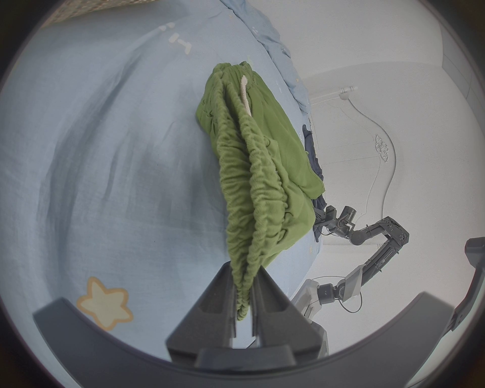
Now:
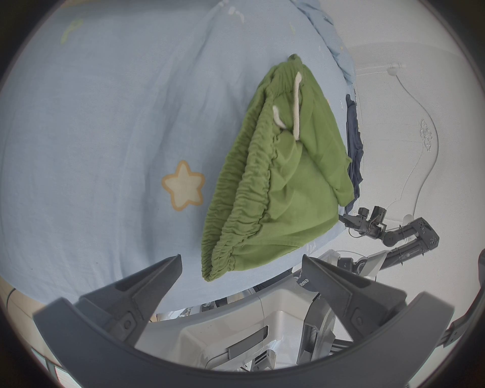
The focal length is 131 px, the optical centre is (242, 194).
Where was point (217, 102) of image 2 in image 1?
[127, 178]
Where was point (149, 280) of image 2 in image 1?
on the gripper
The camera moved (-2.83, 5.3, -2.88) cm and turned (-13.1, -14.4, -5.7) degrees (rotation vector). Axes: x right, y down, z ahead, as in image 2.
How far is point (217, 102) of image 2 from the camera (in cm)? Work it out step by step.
In image 1: (127, 178)
Lens distortion: too large to triangulate
Depth ≈ 10.5 cm
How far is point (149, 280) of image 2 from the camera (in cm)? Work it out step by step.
In image 1: it moves with the camera, so can't triangulate
Depth ≈ 5.2 cm
